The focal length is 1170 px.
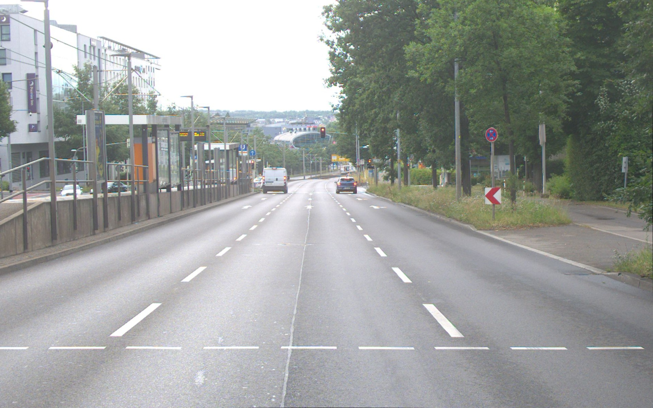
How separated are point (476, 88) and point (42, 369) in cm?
2843

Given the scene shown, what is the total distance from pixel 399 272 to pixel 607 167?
107ft

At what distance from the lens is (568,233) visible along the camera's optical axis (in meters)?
31.6

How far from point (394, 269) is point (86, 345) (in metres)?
9.71

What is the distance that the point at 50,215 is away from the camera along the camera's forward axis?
77.7ft

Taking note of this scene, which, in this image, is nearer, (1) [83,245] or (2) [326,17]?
(1) [83,245]

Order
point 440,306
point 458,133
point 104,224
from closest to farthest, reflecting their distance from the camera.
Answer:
point 440,306
point 104,224
point 458,133

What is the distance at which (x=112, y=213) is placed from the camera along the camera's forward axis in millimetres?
30488

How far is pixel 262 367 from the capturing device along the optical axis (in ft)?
31.5

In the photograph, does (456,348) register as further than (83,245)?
No

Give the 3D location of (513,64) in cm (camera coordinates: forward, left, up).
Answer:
(3725, -603, 429)

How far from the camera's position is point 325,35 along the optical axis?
47844 mm

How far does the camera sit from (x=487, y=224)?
1363 inches

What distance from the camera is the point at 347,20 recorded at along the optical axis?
4835cm

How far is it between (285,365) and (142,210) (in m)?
26.1

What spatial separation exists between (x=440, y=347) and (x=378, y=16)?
34.5m

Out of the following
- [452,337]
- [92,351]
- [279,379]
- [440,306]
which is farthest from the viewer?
[440,306]

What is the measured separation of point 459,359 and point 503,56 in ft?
87.2

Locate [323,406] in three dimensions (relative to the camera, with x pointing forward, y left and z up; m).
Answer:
(7.89, 0.01, -1.39)

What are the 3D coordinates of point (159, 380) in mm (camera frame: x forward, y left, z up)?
(9002, 1275, -1387)

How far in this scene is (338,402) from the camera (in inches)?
321

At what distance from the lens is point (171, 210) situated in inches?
1656

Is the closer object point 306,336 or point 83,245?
point 306,336
